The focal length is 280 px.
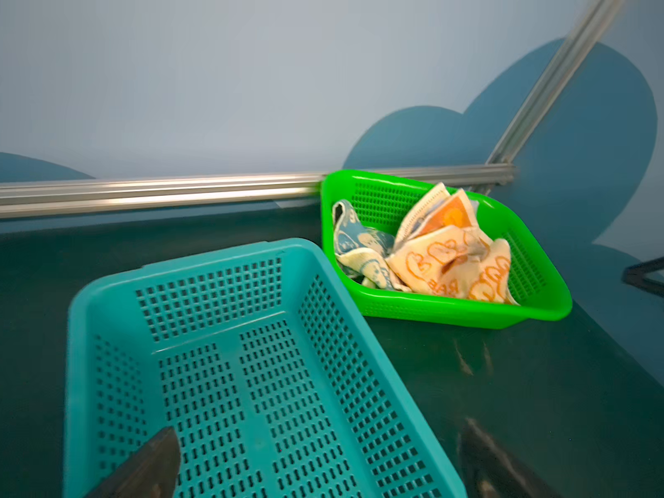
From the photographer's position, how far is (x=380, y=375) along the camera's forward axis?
269 millimetres

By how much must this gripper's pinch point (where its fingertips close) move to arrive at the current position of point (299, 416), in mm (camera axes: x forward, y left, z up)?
(224, 32, -128)

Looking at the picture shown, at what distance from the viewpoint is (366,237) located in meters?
0.466

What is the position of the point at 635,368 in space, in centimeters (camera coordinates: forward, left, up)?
(48.1, -50.0, -18.4)

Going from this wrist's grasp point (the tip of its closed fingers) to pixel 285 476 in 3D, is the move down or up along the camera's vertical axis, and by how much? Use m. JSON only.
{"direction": "down", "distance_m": 0.162}

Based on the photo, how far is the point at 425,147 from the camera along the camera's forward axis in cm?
58.9

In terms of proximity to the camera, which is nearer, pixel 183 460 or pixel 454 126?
pixel 183 460

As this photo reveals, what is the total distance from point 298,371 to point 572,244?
0.599m

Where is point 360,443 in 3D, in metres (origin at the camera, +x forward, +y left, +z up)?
(0.295, -0.030, -0.195)

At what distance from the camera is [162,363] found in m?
0.316

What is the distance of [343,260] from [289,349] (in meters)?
0.138

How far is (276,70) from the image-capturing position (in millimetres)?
399

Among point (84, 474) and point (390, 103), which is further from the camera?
point (390, 103)

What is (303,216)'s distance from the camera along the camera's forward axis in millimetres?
526

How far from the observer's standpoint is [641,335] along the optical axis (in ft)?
1.693

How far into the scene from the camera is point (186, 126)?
407 mm

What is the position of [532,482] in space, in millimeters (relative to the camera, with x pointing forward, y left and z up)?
(67, -47, -52)

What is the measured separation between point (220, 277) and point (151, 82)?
257mm

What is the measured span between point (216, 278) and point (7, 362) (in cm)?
23.8

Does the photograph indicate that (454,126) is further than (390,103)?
Yes

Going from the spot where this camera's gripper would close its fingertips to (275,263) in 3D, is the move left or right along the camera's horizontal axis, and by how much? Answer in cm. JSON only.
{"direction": "left", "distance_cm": 6.5}

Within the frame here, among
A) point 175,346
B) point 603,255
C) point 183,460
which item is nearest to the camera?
point 183,460

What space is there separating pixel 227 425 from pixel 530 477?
30.5 cm

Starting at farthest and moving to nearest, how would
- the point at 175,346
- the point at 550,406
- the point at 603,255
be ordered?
the point at 603,255, the point at 550,406, the point at 175,346

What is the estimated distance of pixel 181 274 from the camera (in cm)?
28.4

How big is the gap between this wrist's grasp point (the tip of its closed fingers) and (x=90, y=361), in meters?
0.232

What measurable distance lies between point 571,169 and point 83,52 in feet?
2.605
